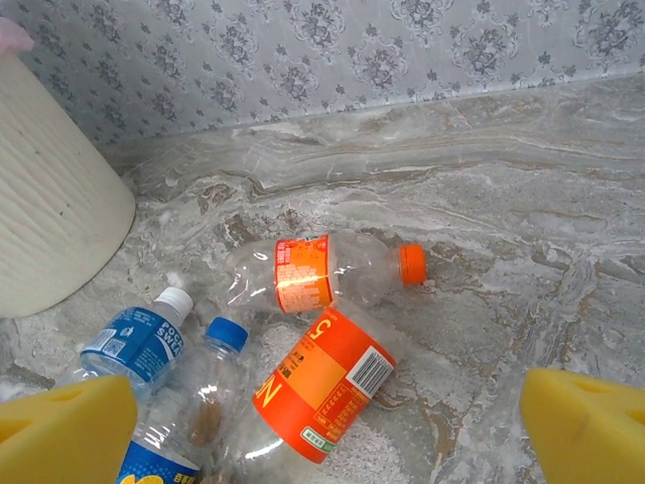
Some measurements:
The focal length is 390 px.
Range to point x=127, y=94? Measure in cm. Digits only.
60.9
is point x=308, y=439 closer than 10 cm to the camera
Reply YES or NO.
NO
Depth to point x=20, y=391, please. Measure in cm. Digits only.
38.1
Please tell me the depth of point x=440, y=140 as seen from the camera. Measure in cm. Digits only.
40.5
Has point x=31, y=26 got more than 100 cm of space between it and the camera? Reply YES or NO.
NO
